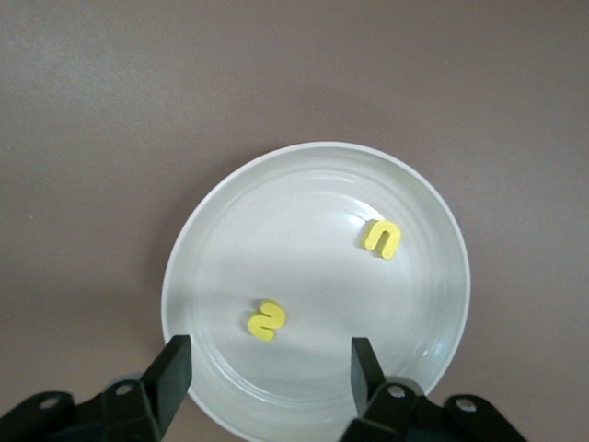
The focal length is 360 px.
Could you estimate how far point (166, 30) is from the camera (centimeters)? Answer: The range from the camera to point (166, 30) is 21.3 cm.
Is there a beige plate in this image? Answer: yes
